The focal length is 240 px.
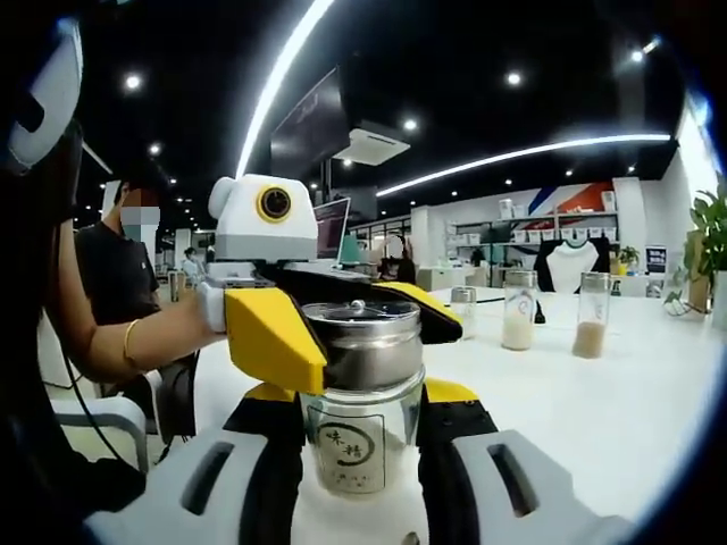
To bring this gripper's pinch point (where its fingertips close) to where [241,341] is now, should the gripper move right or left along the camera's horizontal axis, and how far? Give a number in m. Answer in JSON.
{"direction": "left", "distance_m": 0.048}

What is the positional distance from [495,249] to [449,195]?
93.45 inches

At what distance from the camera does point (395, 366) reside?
7.1 cm

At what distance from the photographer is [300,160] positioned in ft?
2.820

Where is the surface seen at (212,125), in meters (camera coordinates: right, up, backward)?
(-2.077, 2.072, -2.431)

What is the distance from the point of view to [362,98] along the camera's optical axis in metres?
2.352

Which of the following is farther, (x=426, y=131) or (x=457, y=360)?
(x=426, y=131)

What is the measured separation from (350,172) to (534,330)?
15.373 ft

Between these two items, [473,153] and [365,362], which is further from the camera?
[473,153]

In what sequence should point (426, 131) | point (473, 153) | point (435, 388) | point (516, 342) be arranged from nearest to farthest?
1. point (435, 388)
2. point (516, 342)
3. point (426, 131)
4. point (473, 153)

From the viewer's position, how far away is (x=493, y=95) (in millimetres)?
2002

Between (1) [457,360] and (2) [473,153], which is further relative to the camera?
(2) [473,153]

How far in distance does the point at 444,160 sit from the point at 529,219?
2220 mm

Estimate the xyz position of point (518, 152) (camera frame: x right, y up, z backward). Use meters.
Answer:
(2.467, 1.873, -2.806)

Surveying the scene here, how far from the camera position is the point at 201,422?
0.480 feet

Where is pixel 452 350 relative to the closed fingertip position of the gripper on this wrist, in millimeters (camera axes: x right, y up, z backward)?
(132, -66, -214)

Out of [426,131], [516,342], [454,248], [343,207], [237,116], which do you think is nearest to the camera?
[516,342]

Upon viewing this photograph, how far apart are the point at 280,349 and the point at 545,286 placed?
128.0 cm

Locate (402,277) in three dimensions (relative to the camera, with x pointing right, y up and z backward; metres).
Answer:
(0.444, -0.055, -2.513)

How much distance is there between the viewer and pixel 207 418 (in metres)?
0.156

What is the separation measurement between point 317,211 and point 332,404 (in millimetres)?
943

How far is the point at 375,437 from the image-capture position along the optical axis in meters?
0.068

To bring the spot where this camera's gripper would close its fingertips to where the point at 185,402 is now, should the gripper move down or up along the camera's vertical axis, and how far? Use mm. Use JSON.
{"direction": "down", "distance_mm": 81}

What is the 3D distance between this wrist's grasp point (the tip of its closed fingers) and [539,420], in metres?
0.165

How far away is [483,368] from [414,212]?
5735mm

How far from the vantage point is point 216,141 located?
286.2 centimetres

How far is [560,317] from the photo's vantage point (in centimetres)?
43.3
